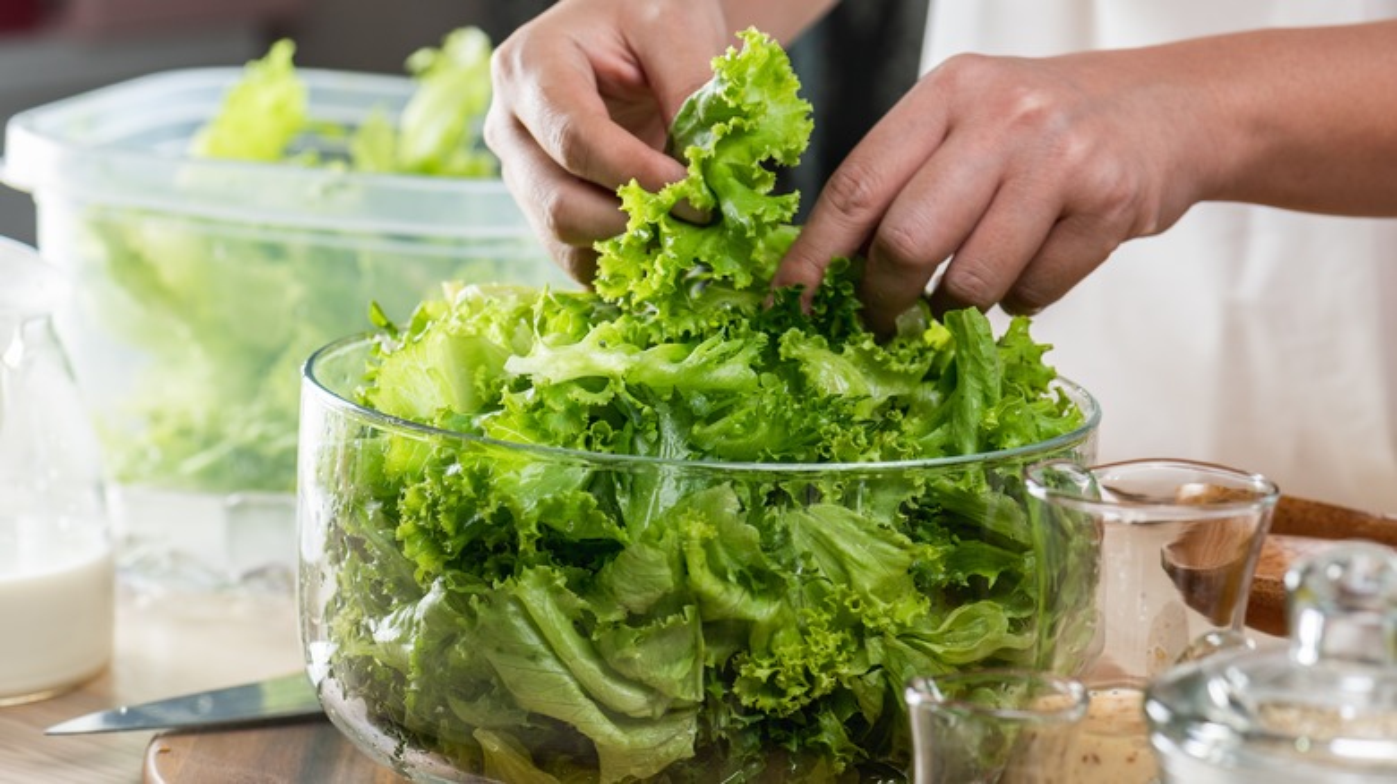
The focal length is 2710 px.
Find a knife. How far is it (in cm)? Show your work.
Pixel: (206, 709)
Edge pixels: (45, 731), (314, 695)
Apparent span = sqrt((314 - 45)**2 + (731 - 695)**2) = 271 px
Real span ~ 8.5 cm
Distance = focal length * real span / apparent span = 2710 * 8.5 / 271 = 85.0 cm
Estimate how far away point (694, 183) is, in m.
0.761
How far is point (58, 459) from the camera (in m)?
0.942
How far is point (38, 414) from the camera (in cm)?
93.9
